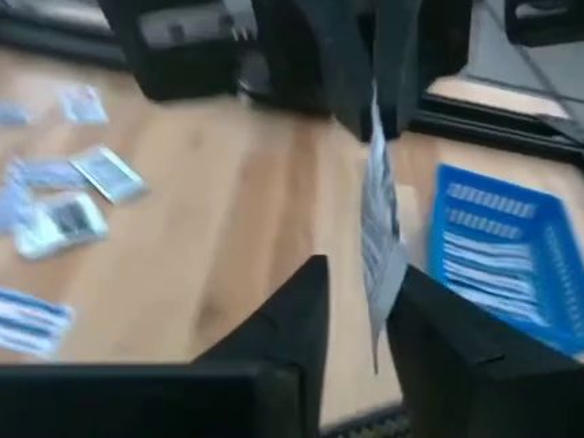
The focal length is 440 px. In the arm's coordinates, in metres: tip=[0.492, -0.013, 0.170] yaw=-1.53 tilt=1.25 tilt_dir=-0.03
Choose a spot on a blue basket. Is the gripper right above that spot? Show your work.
Blue basket: at (505, 256)
Where the gripper would land: below the picture
Offset right in the picture ≈ 0.194 m
Offset up in the picture ≈ 0.190 m
Picture right, in the arm's axes = (cos(yaw), sin(yaw)) = (cos(-1.53), sin(-1.53)) = (0.041, -0.999)
Picture up, in the arm's axes = (-sin(yaw), cos(yaw)) = (0.999, 0.041)
Move = offset right * picture right + offset up * picture up = 0.194 * (0.041, -0.999) + 0.190 * (0.999, 0.041) = (0.198, -0.186) m
Target = tip + move = (0.492, -0.013) + (0.198, -0.186) = (0.690, -0.199) m
Distance to move = sqrt(0.198^2 + (-0.186)^2) = 0.272 m
Lined up (within 0.02 m)? 0.272 >= 0.02, so no
